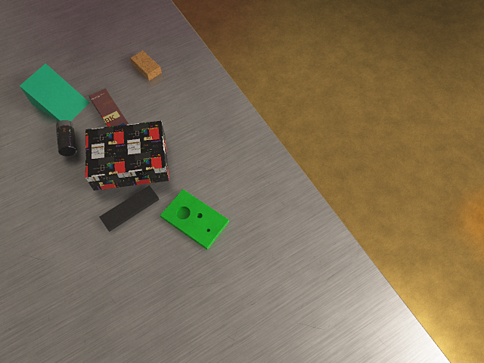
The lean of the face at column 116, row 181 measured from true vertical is 0 deg.
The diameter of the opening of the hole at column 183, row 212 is 2.0 cm.
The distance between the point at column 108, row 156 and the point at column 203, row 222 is 16.4 cm.
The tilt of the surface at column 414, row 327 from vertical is 90 deg.
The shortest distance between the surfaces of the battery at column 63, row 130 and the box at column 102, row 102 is 4.3 cm.
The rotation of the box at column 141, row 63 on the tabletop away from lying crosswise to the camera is 48 deg.
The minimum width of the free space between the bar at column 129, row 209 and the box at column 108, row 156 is 0.7 cm.
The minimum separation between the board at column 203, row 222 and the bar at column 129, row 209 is 2.0 cm.
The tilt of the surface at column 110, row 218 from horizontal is 0 deg.
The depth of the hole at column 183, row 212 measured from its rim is 0.7 cm.
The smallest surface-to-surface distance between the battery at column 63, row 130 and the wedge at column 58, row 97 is 0.9 cm.
